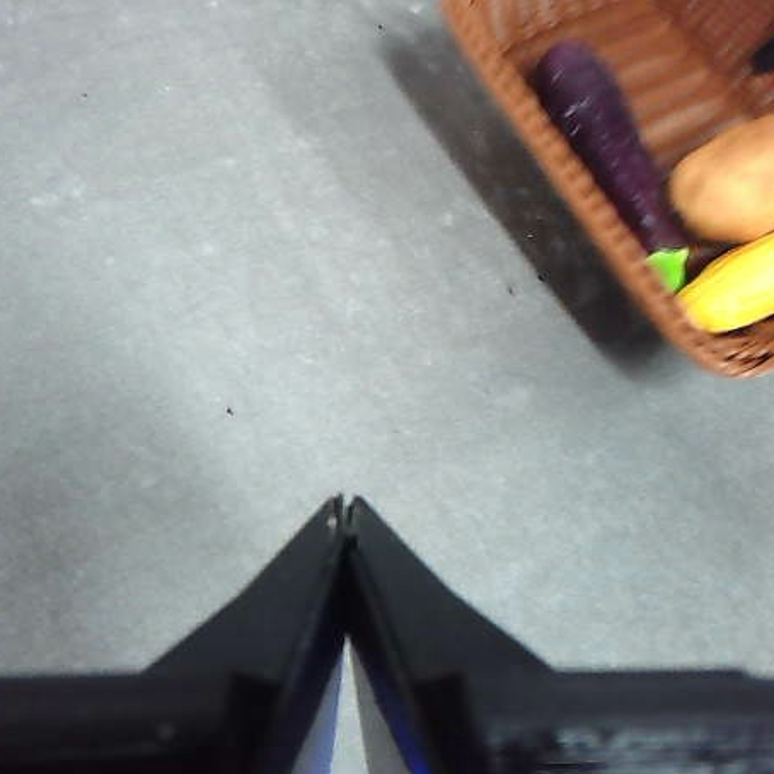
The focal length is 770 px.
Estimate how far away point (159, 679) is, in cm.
5.6
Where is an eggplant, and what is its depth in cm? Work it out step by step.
Position in the image: (580, 96)
Endpoints: (550, 49), (687, 255)
Span in pixels = √((687 − 550)² + (255 − 49)²) = 247 px
Actual span ≈ 15.5 cm
Distance = focal length × actual span / span in pixels = 770 × 15.5 / 247 = 48.3 cm
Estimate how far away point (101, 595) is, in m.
0.345
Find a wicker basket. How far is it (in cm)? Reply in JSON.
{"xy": [679, 23], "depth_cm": 54.0}
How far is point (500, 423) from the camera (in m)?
0.426
